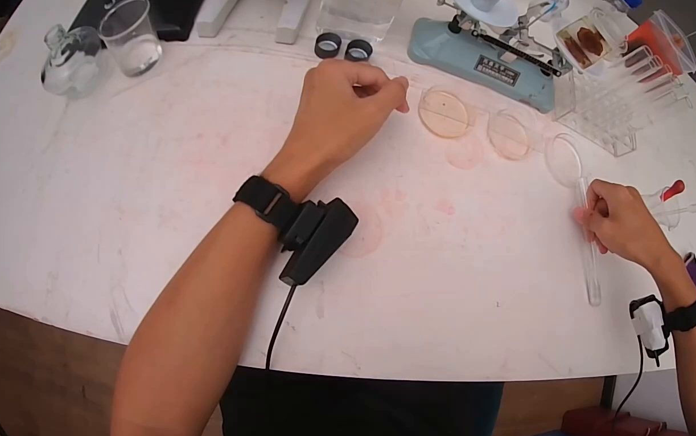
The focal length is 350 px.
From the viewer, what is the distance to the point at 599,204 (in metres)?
0.336

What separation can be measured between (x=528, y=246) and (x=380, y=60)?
260mm

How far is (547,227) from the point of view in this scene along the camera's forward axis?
1.153ft

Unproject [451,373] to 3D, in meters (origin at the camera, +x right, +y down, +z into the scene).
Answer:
(0.096, 0.147, 0.298)

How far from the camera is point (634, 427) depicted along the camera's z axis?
0.831m

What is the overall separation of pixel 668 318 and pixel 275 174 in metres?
0.402

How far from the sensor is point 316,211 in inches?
9.86

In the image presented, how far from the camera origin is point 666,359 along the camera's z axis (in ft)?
0.809

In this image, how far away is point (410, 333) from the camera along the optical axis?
299 mm

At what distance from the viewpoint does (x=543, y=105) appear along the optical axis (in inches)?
14.80

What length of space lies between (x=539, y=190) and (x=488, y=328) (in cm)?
17.2

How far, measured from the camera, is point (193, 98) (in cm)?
30.9

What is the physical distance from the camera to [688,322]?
21.2cm

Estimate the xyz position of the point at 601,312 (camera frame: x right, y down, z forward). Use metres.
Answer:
(0.315, 0.111, 0.343)

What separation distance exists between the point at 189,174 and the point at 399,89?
0.193 m

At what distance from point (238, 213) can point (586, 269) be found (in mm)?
386

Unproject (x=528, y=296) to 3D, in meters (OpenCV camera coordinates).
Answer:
(0.190, 0.080, 0.328)
